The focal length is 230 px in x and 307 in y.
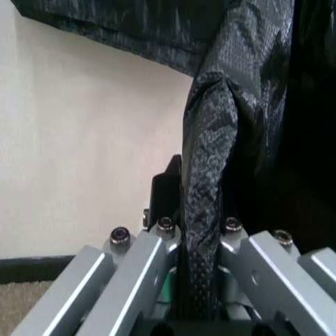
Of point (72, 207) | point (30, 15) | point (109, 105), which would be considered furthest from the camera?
point (72, 207)

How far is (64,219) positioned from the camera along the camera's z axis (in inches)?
18.02

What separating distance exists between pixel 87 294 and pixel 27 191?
40.9cm

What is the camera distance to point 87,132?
1.311 ft

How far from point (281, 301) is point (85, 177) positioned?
41.6cm

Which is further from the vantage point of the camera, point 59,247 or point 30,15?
point 59,247

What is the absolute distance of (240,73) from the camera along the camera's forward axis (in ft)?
0.324

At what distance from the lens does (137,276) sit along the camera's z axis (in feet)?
0.223

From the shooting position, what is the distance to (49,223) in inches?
17.73

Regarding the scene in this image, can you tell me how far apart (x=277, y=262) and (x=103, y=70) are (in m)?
0.357

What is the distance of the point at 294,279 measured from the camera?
2.50 inches

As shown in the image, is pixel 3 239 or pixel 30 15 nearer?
pixel 30 15

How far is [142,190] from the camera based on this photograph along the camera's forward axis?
0.492 meters

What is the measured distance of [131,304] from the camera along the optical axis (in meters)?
0.061

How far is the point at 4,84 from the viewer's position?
1.073 feet

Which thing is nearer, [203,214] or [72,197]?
[203,214]

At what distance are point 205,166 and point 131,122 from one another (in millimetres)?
346

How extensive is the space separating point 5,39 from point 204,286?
0.363 m

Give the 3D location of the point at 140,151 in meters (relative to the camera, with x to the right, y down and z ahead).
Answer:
(-0.053, -0.024, 0.451)

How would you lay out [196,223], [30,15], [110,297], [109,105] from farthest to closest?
[109,105] → [30,15] → [196,223] → [110,297]

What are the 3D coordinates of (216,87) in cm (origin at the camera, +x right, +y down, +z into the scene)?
(2.0, -2.5, 9.5)

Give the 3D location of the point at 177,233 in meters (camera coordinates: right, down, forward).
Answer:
(0.004, 0.020, 0.095)

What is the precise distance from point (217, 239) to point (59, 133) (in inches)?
14.39
